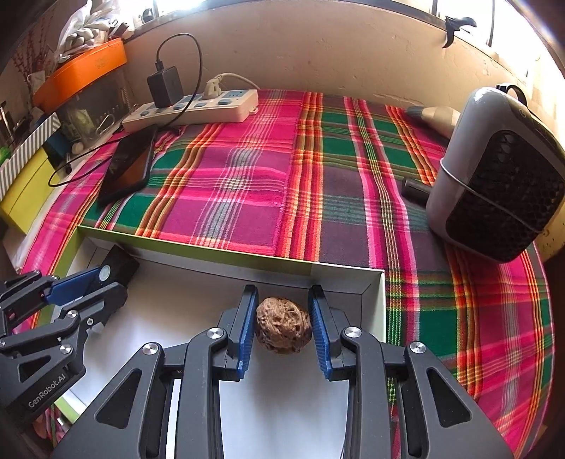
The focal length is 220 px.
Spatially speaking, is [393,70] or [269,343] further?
[393,70]

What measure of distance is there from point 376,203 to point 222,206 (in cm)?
13.1

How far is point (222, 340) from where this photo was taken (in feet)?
0.24

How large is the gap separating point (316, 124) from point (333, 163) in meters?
0.09

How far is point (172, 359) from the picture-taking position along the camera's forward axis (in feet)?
0.22

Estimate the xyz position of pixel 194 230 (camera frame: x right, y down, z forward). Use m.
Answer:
(-0.068, -0.006, 0.162)

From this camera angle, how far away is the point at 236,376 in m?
0.07

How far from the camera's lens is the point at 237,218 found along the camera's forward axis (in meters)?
0.17

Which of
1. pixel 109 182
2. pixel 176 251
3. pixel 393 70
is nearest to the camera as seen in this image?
pixel 176 251

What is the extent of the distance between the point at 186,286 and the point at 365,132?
0.27 meters

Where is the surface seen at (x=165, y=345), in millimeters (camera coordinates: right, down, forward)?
(-75, 70, 113)

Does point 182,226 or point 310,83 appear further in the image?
point 310,83

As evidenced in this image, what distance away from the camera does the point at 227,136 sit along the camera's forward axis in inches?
9.43

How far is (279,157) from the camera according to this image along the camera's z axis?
21.0 centimetres

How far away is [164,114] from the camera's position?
263 millimetres

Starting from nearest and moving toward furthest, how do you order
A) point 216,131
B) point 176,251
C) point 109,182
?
point 176,251 → point 109,182 → point 216,131

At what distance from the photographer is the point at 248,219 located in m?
0.17

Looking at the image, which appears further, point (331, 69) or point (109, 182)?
point (331, 69)

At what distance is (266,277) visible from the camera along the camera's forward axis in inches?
5.02

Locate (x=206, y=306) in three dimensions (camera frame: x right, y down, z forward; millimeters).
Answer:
(-48, 44, 128)

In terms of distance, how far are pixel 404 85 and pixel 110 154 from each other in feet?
1.77

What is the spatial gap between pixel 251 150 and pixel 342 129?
0.12m

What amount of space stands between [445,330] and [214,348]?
0.483ft
